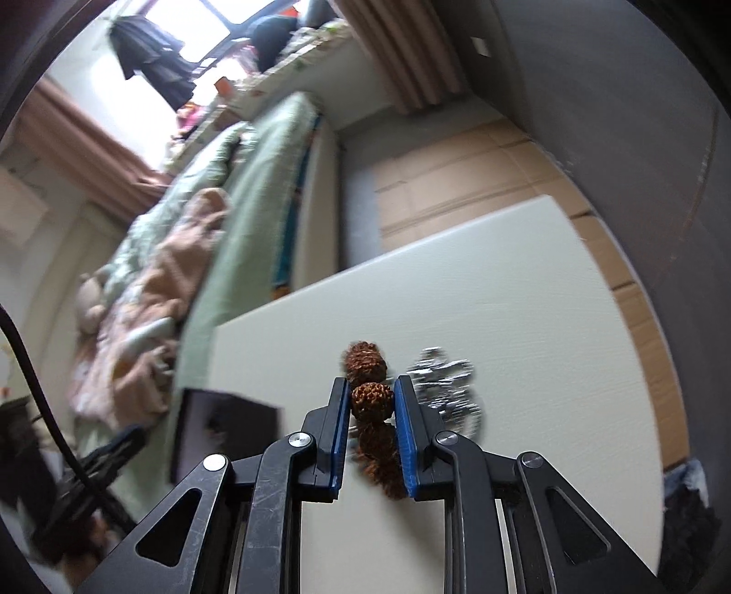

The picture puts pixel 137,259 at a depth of 33.7 in.
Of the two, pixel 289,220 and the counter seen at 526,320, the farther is pixel 289,220.
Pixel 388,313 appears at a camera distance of 9.3 in.
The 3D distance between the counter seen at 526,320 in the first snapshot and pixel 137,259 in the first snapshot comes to 50.8 in.
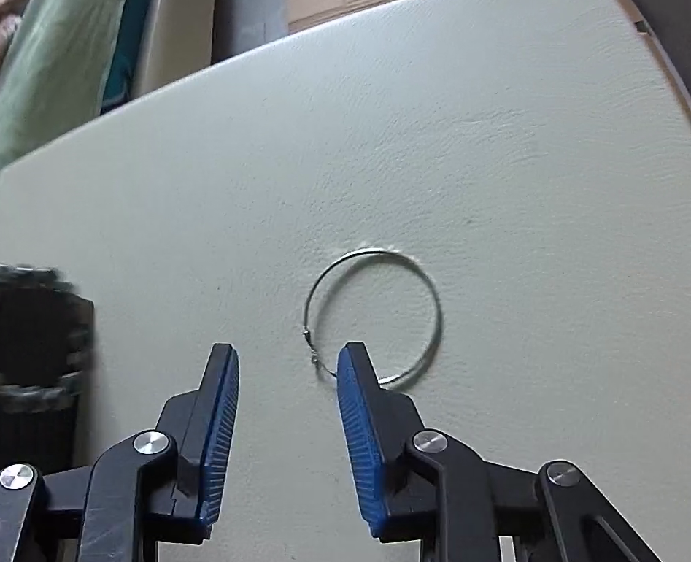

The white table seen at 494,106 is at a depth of 6.5 in.
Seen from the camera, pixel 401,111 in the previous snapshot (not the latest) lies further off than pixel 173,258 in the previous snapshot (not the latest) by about 28.9 in.
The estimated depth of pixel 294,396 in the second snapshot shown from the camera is 6.5 in.
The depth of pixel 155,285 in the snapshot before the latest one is 17.5 in.
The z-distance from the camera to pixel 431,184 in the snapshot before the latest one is 37.0 in.
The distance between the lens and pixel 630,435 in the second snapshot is 4.8 in.
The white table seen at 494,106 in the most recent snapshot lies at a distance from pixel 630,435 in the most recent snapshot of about 5.2 in.
